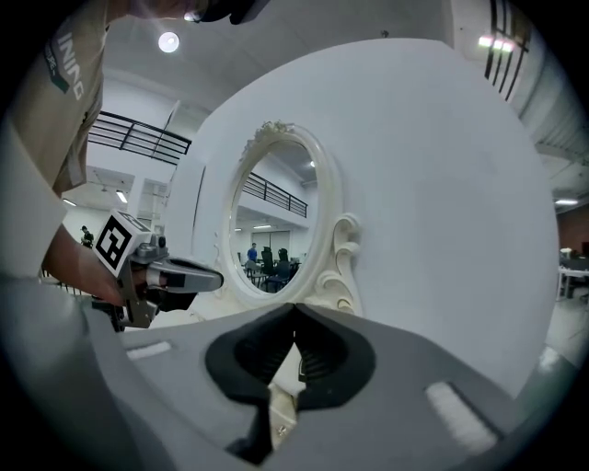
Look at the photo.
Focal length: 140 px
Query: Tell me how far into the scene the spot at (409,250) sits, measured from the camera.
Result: about 24.0cm
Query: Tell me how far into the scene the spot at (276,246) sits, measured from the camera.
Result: about 49.9cm
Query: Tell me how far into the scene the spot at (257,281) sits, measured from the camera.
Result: about 51.7cm
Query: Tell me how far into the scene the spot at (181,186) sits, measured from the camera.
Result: about 104.2cm
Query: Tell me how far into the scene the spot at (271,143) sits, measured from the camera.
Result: about 52.7cm
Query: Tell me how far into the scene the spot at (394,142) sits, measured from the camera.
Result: about 27.1cm
